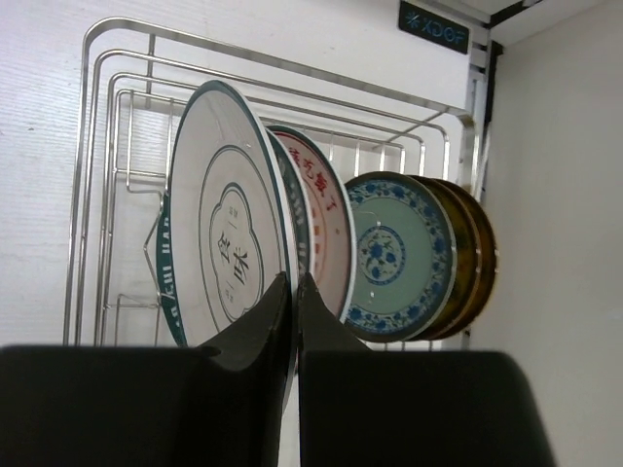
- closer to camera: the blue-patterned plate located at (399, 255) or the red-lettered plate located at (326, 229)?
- the red-lettered plate
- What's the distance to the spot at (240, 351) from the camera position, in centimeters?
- approximately 7.5 cm
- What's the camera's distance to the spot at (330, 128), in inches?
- approximately 15.7 in
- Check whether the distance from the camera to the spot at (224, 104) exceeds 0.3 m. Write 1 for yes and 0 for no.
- 0
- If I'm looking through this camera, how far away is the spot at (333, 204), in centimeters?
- approximately 23.3 cm
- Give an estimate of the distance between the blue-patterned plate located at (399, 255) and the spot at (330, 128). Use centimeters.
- approximately 15.4 cm
